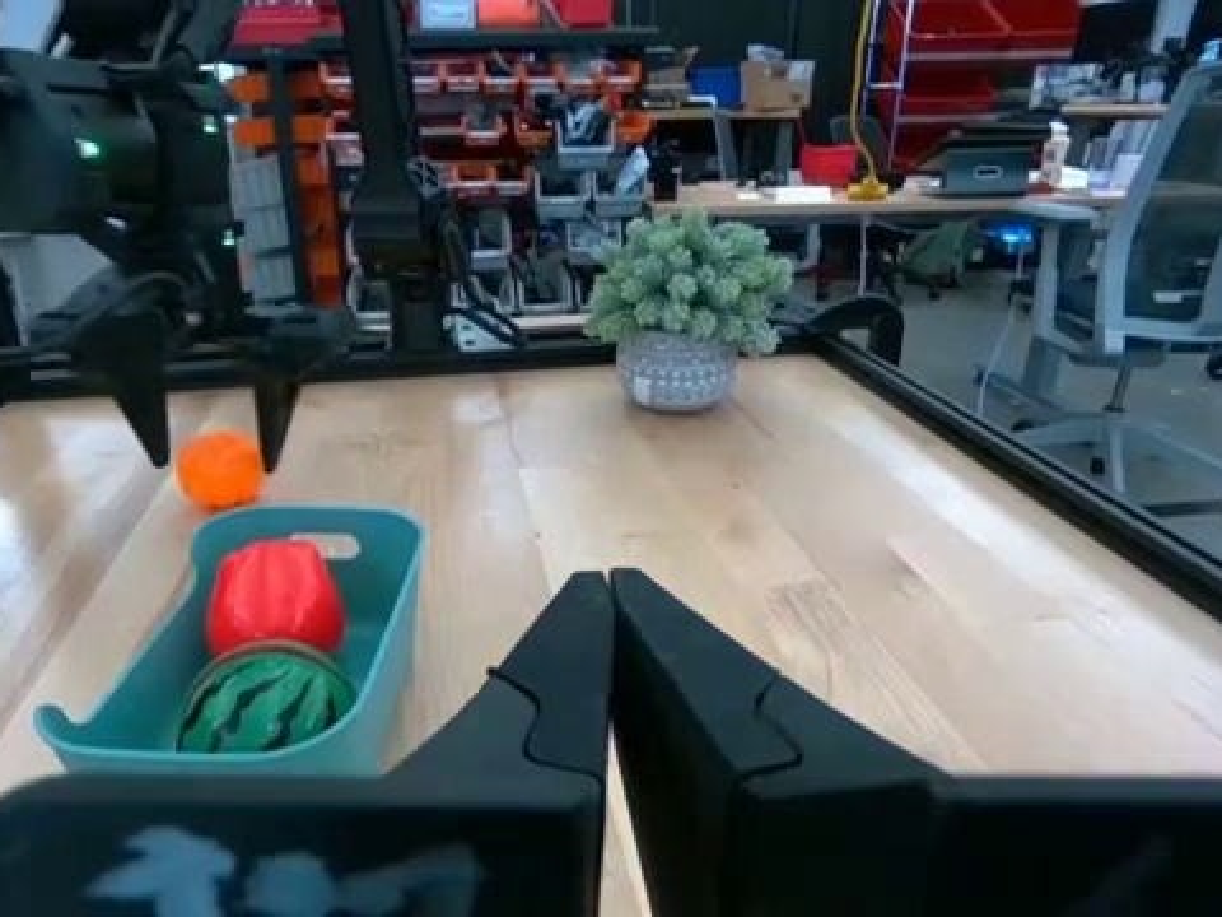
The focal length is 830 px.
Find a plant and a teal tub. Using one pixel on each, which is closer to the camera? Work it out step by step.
Plant: at (691, 281), depth: about 56.8 cm
Teal tub: at (126, 724), depth: about 29.3 cm
Comparison: 29.3 < 56.8
Closer: teal tub
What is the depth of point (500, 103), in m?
2.038
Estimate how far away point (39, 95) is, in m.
0.347
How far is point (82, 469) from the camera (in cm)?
56.2
